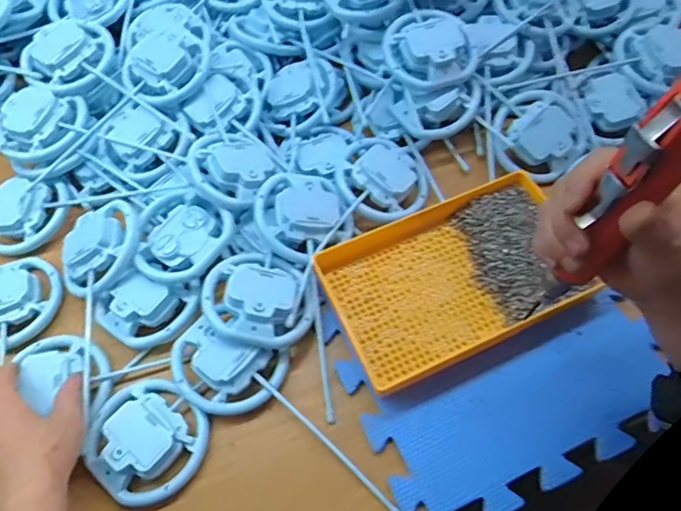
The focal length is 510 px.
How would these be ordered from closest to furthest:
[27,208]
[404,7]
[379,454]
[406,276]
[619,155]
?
[619,155] → [379,454] → [406,276] → [27,208] → [404,7]

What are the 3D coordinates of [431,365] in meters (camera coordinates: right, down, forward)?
(0.083, 0.100, 0.468)

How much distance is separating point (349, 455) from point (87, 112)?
48.9 centimetres

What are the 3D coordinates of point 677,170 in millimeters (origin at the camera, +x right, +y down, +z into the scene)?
(175, -44, 266)

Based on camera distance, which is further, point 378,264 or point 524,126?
point 524,126

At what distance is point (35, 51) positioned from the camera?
1.948ft

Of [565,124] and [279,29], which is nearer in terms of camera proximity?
[565,124]

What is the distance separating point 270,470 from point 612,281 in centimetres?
31.7

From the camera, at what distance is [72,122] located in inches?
23.35

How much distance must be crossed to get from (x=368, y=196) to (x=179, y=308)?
23.0cm

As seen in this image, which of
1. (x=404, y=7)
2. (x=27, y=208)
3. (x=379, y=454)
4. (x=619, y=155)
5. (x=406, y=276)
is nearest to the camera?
(x=619, y=155)

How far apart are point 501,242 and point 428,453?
0.702 feet

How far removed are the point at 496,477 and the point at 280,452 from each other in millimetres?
187

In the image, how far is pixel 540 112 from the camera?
58.4cm

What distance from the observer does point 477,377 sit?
48.1cm

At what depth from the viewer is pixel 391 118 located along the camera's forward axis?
0.612 metres

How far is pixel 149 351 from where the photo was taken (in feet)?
1.638

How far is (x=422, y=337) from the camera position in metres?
0.483

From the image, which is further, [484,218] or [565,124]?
[565,124]

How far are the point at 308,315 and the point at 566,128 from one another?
364 mm

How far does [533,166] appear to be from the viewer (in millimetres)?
589

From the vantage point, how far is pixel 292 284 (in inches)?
19.31

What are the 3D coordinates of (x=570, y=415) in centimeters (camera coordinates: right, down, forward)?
(20.7, 14.4, 45.9)
